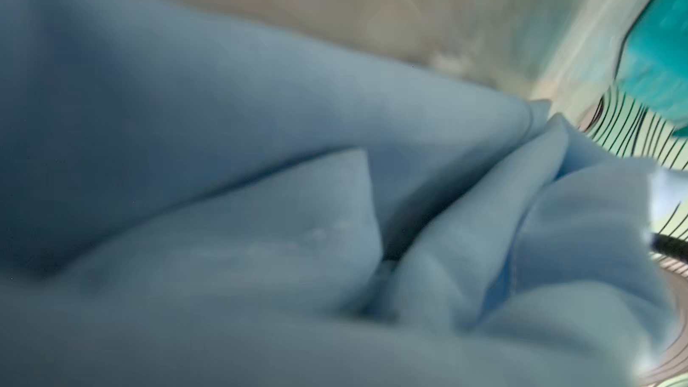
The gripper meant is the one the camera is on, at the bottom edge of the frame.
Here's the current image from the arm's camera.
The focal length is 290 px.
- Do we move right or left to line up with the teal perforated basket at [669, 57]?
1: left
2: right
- 2
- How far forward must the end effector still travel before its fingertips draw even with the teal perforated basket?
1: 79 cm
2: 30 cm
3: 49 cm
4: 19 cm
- 4
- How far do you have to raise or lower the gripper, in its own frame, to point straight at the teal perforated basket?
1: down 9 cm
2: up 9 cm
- 2
